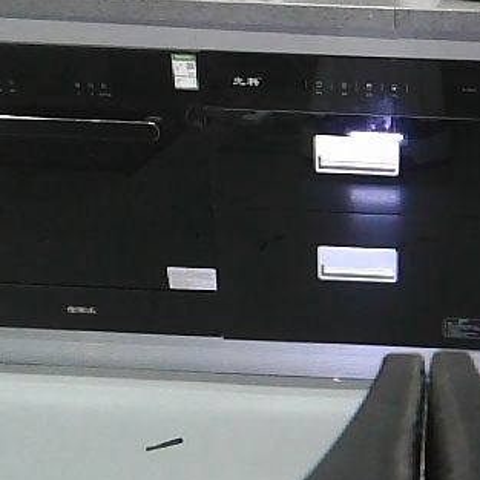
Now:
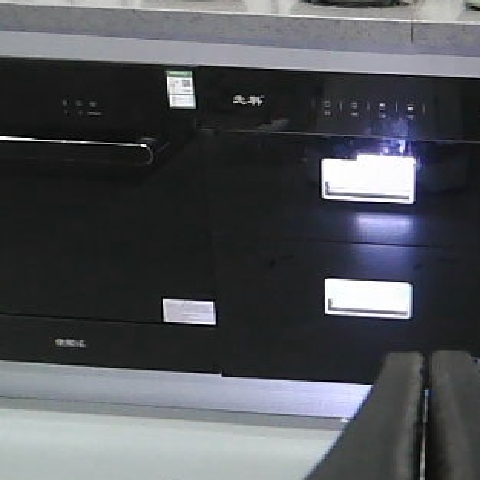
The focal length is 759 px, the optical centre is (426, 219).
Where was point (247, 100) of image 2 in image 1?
[246, 81]
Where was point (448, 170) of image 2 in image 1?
[430, 145]
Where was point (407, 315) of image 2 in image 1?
[393, 279]
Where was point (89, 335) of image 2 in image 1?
[99, 302]
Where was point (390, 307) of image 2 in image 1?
[378, 272]
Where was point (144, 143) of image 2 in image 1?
[152, 121]
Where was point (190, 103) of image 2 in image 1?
[194, 84]
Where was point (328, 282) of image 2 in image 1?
[321, 250]
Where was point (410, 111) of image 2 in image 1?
[394, 90]
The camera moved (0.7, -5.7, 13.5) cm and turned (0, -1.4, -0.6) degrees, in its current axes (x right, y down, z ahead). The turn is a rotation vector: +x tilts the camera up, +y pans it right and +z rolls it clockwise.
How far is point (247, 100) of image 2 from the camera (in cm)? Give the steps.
Same point in image 1: (246, 81)
Lens distortion: small
Without the rotation = (246, 81) rotated by (0, 1.4, 0.6) degrees = (267, 80)
Parallax in x = 267 − 247 = 20 px
Pixels from centre = 267 − 426 = -159 px
Depth = (focal length × move right − pixels from centre × move ahead) / parallax = (759 × 0.7 − (-159) × 13.5) / 20 = (531.3 − (-2146.5)) / 20 = 2677.8 / 20 = 133.9 cm
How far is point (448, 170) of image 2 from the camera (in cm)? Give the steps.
Same point in image 1: (430, 145)
Lens distortion: small
Without the rotation = (430, 145) rotated by (0, 1.4, 0.6) degrees = (449, 145)
Parallax in y = 145 − 170 = -25 px
Pixels from centre = 145 − 219 = -74 px
Depth = (focal length × move down − pixels from centre × move ahead) / parallax = (759 × (-5.7) − (-74) × 13.5) / (-25) = (-4326.3 − (-999)) / (-25) = -3327.3 / (-25) = 133.1 cm
